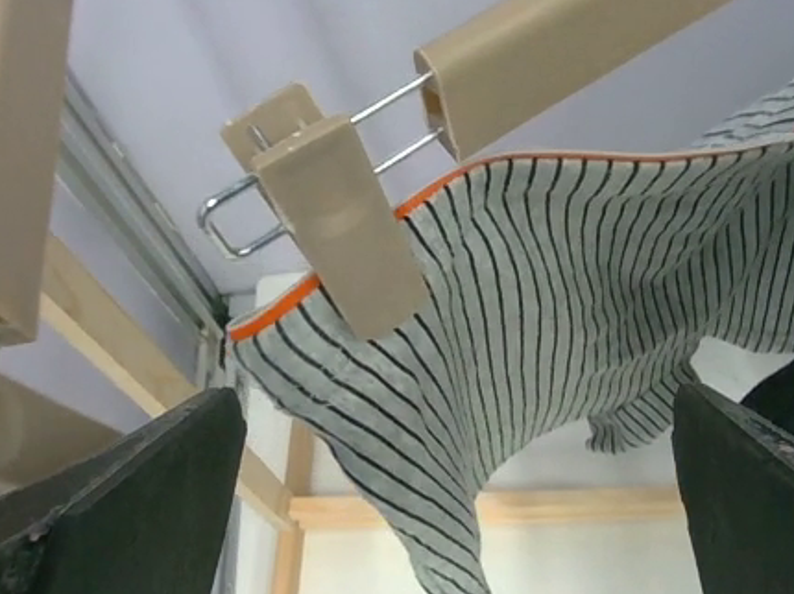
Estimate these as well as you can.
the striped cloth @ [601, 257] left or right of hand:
right
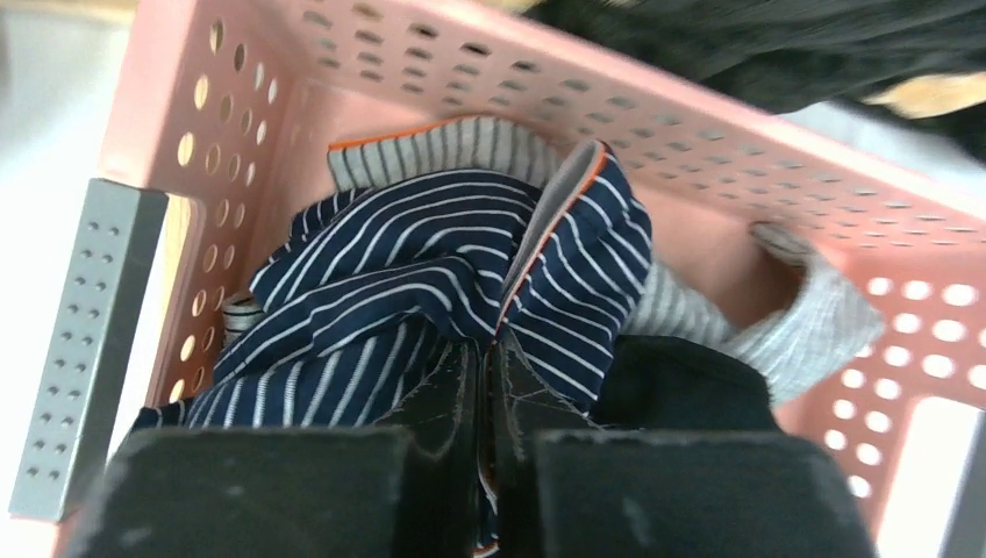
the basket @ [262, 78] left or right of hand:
left
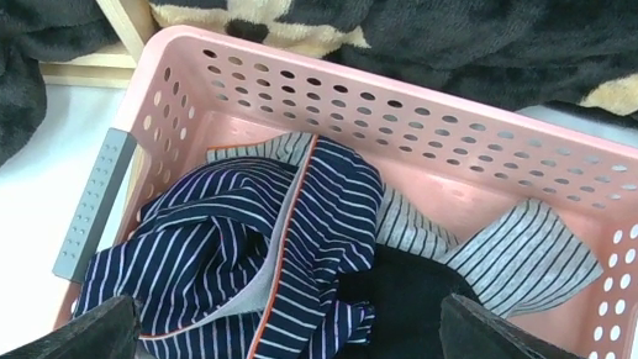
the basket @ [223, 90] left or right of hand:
left
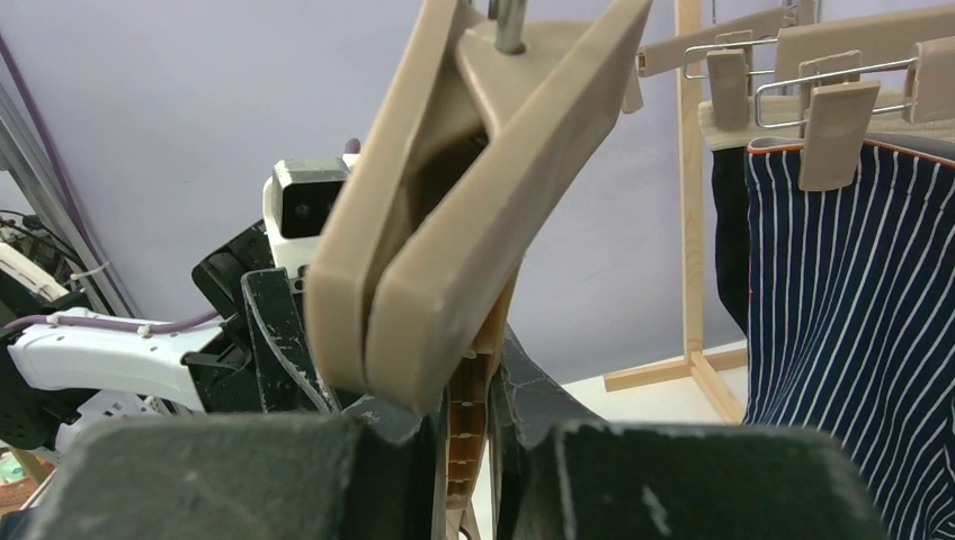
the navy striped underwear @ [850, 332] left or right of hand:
right
